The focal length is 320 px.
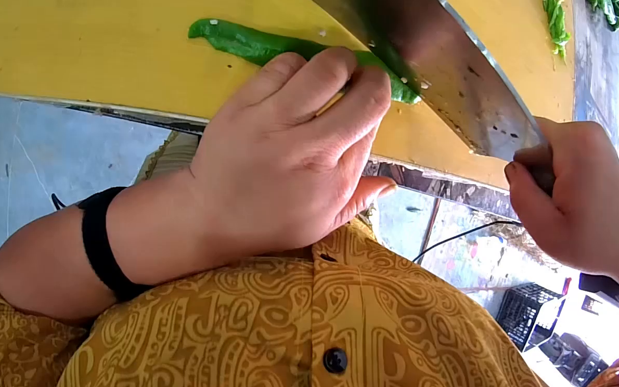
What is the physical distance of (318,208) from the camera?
0.504 feet

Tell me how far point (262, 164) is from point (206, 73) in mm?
63

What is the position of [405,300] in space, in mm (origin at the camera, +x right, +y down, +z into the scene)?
(52, 58, 162)

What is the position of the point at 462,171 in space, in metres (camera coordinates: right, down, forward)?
(0.122, -0.018, 0.234)

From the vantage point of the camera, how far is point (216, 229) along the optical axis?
0.155m

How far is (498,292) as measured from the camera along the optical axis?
1637mm

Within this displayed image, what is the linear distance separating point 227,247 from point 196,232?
0.018 m

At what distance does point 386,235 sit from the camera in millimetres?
1186

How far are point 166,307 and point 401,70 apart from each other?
0.619 feet

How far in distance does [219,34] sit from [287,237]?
0.375 feet

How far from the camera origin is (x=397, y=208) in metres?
1.161

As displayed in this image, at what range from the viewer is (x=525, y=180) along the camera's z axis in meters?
0.146

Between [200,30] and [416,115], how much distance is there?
0.148 metres

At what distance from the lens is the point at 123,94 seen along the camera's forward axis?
0.143 m

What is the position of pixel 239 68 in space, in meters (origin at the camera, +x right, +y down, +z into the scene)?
(-0.038, -0.067, 0.160)

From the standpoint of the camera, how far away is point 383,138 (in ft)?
0.669

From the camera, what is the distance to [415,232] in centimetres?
122.1
